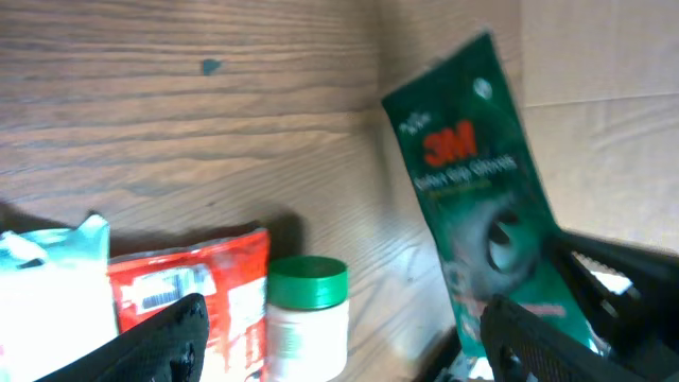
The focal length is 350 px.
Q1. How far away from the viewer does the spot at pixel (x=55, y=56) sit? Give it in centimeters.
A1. 17.9

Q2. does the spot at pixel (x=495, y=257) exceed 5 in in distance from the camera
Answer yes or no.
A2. Yes.

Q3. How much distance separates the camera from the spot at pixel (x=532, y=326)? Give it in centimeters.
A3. 7.2

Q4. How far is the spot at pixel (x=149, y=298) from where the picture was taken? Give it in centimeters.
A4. 19.6

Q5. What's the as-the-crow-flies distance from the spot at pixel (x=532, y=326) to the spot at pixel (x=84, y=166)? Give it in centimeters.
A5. 22.3

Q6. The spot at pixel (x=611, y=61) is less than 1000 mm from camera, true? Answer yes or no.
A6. Yes.

